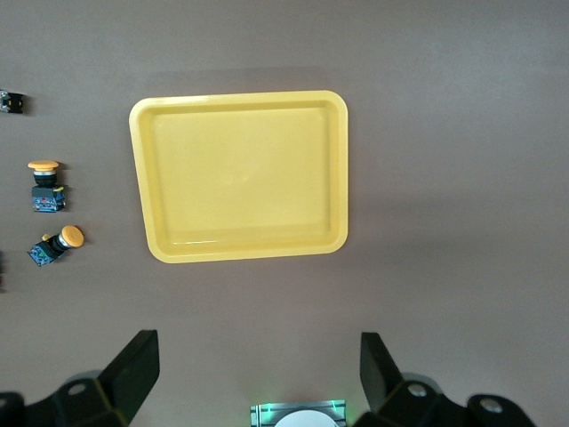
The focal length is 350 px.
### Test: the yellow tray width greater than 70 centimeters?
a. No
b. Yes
a.

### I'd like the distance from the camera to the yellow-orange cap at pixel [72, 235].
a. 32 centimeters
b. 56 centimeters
b.

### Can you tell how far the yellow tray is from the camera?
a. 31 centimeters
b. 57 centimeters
b.

